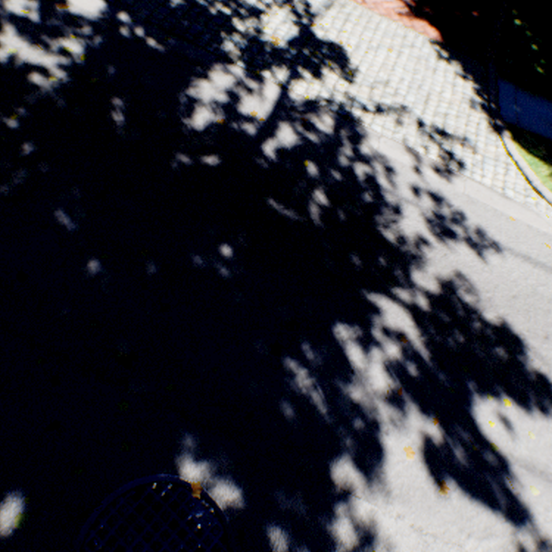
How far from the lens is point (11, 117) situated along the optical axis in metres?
5.11

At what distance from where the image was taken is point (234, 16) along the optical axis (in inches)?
282

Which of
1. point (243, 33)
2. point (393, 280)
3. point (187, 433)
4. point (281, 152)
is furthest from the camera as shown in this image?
point (243, 33)

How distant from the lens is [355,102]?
691cm

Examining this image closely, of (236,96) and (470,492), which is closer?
(470,492)

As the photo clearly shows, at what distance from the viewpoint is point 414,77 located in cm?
766

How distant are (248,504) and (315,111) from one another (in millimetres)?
5028

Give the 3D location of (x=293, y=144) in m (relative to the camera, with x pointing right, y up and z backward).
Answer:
(0.23, 1.72, -6.09)

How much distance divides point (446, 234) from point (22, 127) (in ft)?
16.9

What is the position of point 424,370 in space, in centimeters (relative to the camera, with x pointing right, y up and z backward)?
(152, -96, -489)

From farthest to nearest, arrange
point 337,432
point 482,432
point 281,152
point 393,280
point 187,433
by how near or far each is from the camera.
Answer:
point 281,152
point 393,280
point 482,432
point 337,432
point 187,433

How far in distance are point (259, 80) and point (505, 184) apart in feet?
12.7

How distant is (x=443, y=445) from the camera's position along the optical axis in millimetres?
4529

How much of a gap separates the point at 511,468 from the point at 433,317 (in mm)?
1613

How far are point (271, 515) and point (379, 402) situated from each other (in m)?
1.44

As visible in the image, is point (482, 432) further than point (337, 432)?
Yes

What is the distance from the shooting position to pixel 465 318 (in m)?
5.39

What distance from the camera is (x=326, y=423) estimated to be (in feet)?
14.2

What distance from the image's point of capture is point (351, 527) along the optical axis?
3942 mm

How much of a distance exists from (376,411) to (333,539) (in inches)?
45.7

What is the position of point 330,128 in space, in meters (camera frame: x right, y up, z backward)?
(0.75, 2.05, -6.45)

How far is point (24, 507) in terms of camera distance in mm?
3417

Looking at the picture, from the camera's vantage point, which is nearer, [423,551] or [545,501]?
[423,551]
